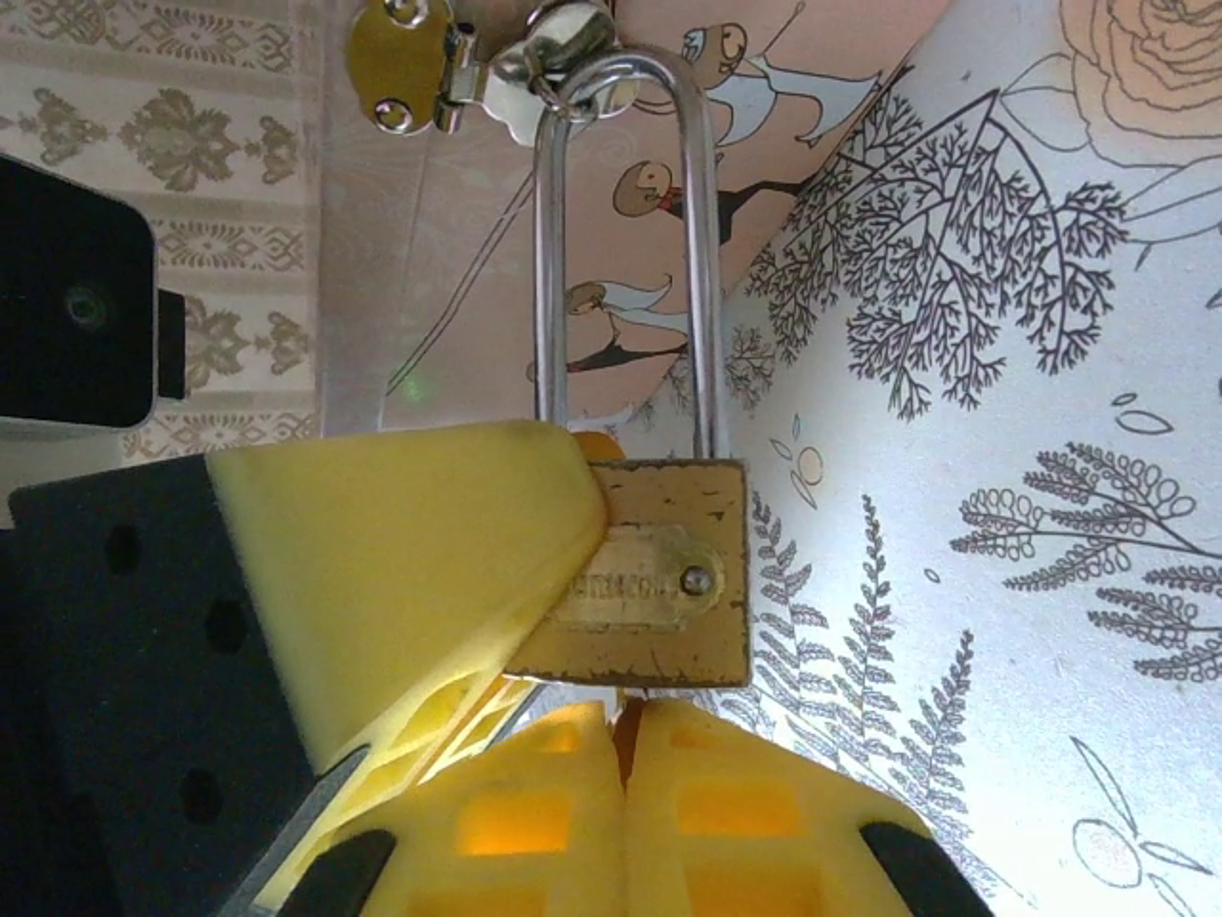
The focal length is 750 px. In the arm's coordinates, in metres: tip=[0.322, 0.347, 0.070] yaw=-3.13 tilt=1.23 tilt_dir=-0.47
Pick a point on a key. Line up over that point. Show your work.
Key: pixel (634, 702)
Spot straight below the gripper: (625, 742)
Error right in the image ~ 0.006 m
Error up in the image ~ 0.007 m
Image right, in the arm's axes = (cos(yaw), sin(yaw)) = (cos(-3.13), sin(-3.13)) = (-1.000, -0.012)
Image up, in the arm's axes = (-sin(yaw), cos(yaw)) = (0.012, -1.000)
Move = error right * image right + error up * image up = 0.006 * (-1.000, -0.012) + 0.007 * (0.012, -1.000) = (-0.006, -0.007) m
New position = tip + move = (0.322, 0.347) + (-0.006, -0.007) = (0.316, 0.340) m
Length of the move = sqrt((-0.006)**2 + (-0.007)**2) = 0.009 m
Already lined up (within 0.02 m)? 0.009 < 0.02, so yes
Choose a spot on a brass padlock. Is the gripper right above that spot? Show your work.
Brass padlock: pixel (650, 575)
Spot straight below the gripper: (625, 742)
Error right in the image ~ 0.011 m
Error up in the image ~ 0.022 m
Image right, in the arm's axes = (cos(yaw), sin(yaw)) = (cos(-3.13), sin(-3.13)) = (-1.000, -0.012)
Image up, in the arm's axes = (-sin(yaw), cos(yaw)) = (0.012, -1.000)
Move = error right * image right + error up * image up = 0.011 * (-1.000, -0.012) + 0.022 * (0.012, -1.000) = (-0.011, -0.022) m
New position = tip + move = (0.322, 0.347) + (-0.011, -0.022) = (0.311, 0.325) m
Length of the move = sqrt((-0.011)**2 + (-0.022)**2) = 0.025 m
Lined up (within 0.02 m)? 0.025 >= 0.02, so no
